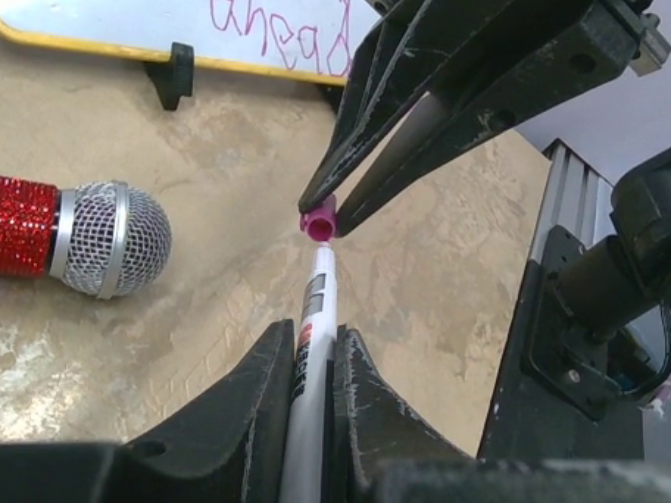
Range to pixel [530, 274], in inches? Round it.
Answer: 19 in
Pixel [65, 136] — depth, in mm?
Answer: 306 mm
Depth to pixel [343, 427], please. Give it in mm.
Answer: 87 mm
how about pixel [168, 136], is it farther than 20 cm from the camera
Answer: yep
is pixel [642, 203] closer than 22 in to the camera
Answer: yep
